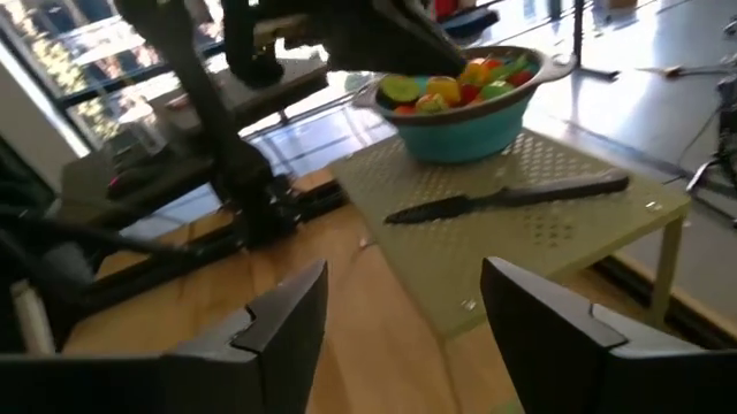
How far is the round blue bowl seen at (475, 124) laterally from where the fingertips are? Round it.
3 inches right.
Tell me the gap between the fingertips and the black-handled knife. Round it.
10 inches.
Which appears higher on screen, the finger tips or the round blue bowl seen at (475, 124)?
The round blue bowl seen at (475, 124).
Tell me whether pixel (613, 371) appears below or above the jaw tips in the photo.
Below.
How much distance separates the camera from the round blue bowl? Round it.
14 inches.
